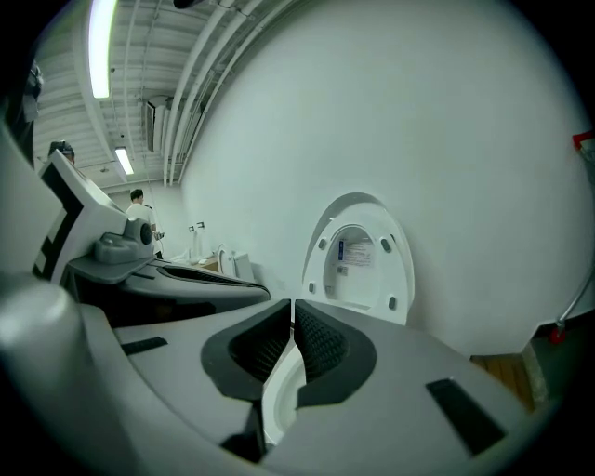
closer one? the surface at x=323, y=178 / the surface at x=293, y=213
The surface at x=323, y=178.

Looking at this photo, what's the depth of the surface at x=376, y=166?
~49.0 cm.

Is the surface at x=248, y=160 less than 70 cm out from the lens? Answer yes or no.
No.

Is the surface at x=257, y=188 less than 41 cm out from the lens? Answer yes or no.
No.

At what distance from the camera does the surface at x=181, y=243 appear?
~341.9 cm.

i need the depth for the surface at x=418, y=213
~42.2 cm.

